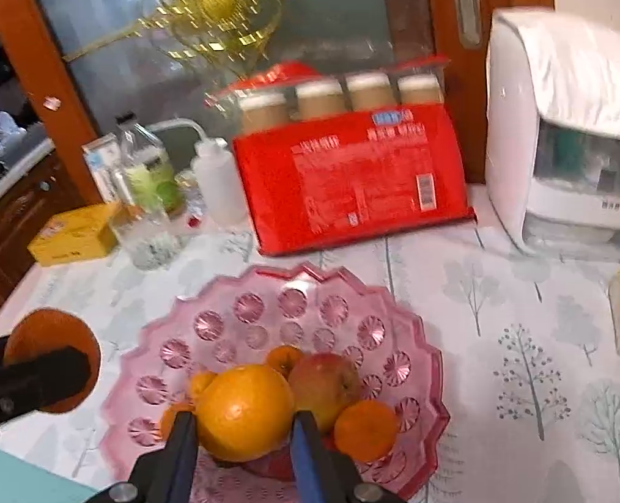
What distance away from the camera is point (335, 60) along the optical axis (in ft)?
1.727

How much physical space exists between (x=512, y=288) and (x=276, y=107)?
342mm

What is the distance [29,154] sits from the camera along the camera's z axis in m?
1.283

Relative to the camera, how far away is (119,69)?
1.775ft

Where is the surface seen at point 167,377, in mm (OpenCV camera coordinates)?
(-130, 115, 312)

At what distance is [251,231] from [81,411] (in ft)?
1.094

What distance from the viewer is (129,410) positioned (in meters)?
0.269

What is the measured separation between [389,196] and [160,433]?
1.170 feet

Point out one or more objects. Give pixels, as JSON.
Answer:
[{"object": "scalloped pink glass fruit dish", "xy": [420, 392]}]

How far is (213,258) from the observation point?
502mm

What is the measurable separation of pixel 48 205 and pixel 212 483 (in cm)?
159.8

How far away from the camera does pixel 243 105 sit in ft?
1.364

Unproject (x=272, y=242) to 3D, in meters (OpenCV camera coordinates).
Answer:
(-0.046, -0.011, 0.459)

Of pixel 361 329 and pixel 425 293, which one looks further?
pixel 425 293

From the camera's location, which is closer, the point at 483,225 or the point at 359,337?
the point at 359,337

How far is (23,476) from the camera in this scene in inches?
10.29

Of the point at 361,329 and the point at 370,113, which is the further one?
the point at 370,113

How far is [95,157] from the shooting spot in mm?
596
